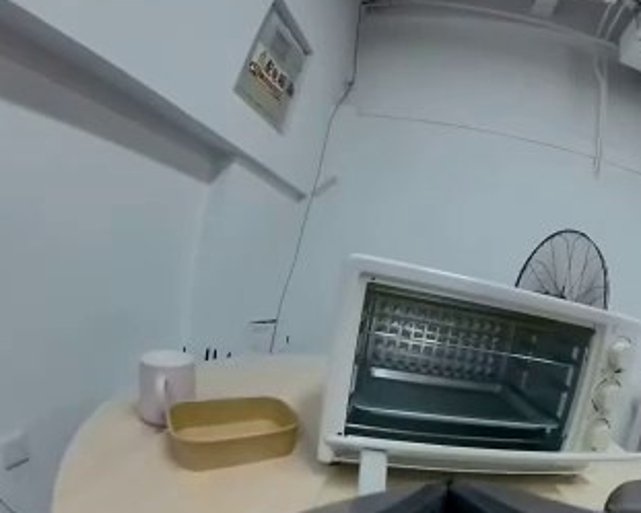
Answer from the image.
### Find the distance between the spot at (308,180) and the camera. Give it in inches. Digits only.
78.1

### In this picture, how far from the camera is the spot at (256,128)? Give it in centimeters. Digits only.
150.3

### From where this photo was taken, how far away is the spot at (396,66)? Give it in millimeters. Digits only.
2049

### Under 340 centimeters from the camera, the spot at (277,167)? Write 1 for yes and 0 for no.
1

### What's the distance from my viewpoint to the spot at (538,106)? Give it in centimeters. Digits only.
166.6

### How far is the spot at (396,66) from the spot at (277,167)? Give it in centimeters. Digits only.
114.4

